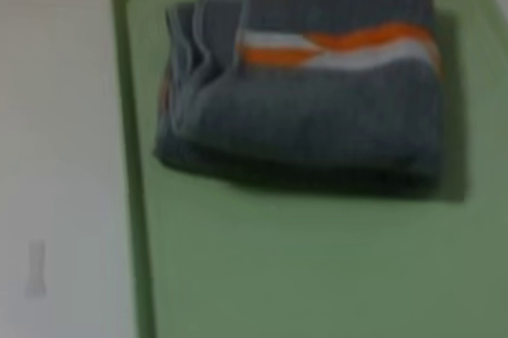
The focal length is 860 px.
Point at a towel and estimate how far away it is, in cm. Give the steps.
Location: (303, 78)
Edges: (167, 74), (439, 74)
Apparent size = 439 - 167 = 272 px
Real size ≈ 16.3 cm
Distance from the camera = focal length * real size / apparent size = 860 * 16.3 / 272 = 51.5 cm
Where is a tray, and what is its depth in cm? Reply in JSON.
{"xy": [278, 297], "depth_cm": 45.8}
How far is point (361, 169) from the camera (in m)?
0.51
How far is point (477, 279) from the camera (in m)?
0.46
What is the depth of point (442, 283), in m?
0.46
